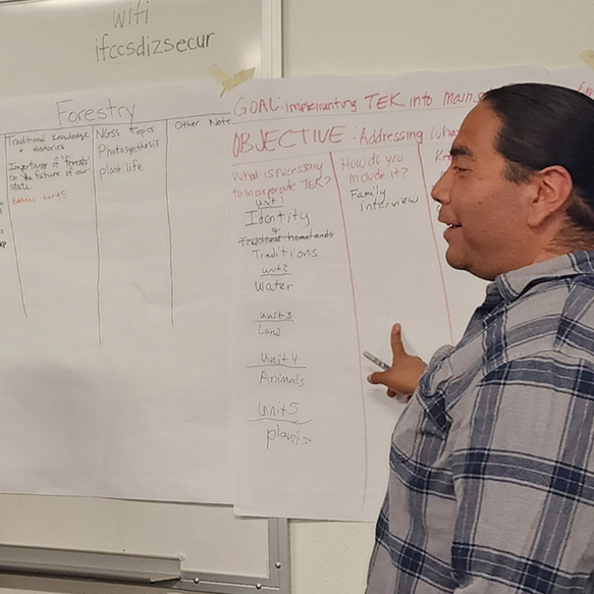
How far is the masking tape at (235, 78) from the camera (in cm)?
166.4
